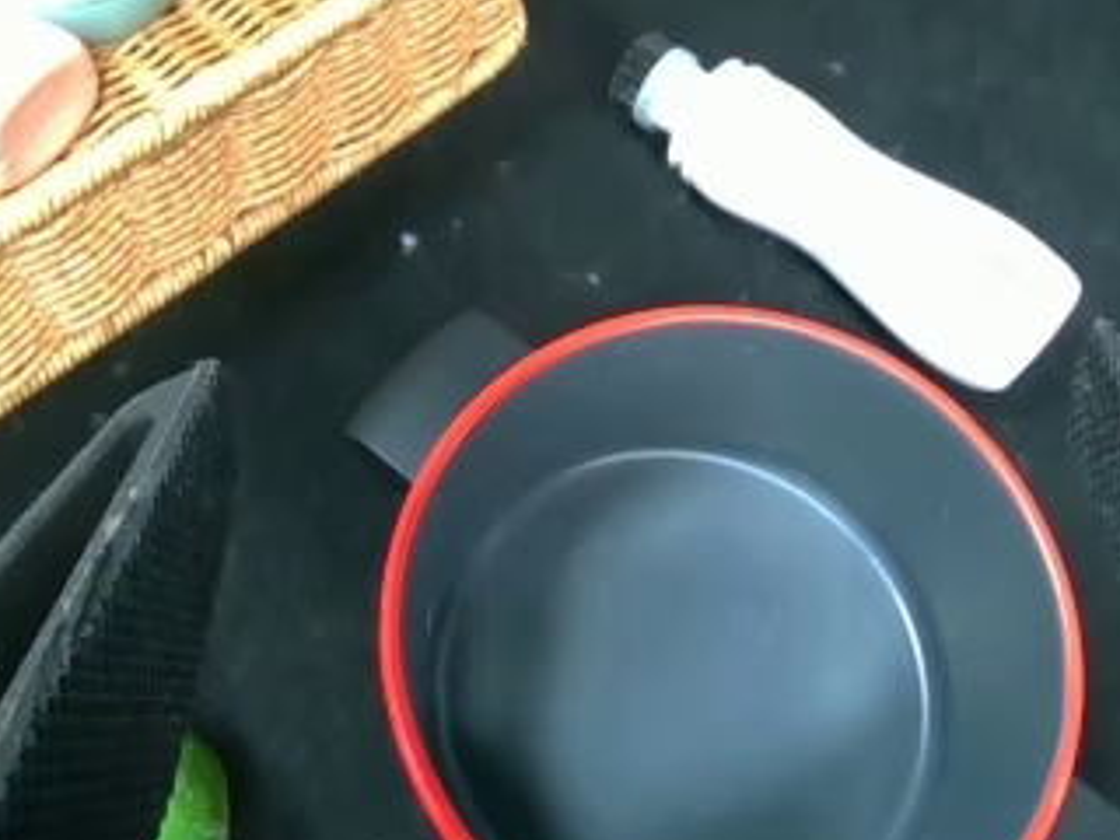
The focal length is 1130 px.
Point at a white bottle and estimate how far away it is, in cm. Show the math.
Position in the image: (939, 264)
Endpoints: (631, 49), (1044, 344)
Apparent size = sqrt((1044 - 631)^2 + (344 - 49)^2) = 508 px
Actual size: about 15.0 cm
Depth = focal length * actual size / apparent size = 1130 * 15.0 / 508 = 33.4 cm
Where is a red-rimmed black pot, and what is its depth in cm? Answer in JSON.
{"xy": [736, 631], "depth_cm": 30.1}
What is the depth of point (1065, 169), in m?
0.373
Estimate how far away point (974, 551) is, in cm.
26.7
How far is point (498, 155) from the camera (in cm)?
35.9
